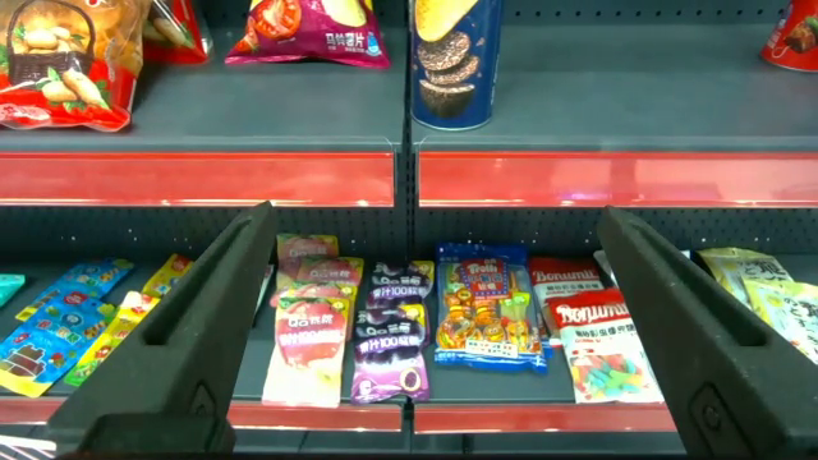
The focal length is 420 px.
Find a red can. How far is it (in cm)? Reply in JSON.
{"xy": [790, 49], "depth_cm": 40.8}
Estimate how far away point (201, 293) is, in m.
0.088
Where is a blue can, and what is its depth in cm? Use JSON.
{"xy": [455, 24], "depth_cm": 26.6}
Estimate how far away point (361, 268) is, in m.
0.737
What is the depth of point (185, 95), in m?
0.373
